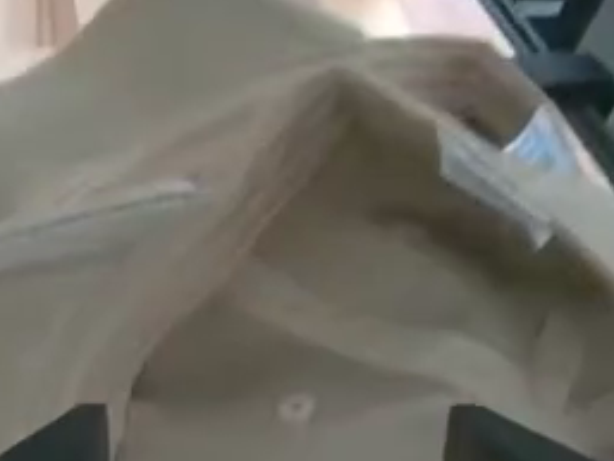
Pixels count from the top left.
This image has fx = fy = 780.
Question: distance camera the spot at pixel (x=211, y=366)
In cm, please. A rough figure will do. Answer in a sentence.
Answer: From the viewpoint of this photo, the spot at pixel (x=211, y=366) is 20 cm away.

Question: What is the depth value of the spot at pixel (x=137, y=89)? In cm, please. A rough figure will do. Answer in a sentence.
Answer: Seen from the camera, the spot at pixel (x=137, y=89) lies at a depth of 33 cm.

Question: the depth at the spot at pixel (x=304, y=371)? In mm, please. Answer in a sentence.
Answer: The z-distance from the camera to the spot at pixel (x=304, y=371) is 207 mm.

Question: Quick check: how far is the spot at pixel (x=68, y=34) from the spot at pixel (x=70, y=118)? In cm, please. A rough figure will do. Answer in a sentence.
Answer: Taking depth into account, the spot at pixel (x=68, y=34) and the spot at pixel (x=70, y=118) are 8 cm apart.

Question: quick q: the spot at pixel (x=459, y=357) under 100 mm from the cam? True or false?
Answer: False

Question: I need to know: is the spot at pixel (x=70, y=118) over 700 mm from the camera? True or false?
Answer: False

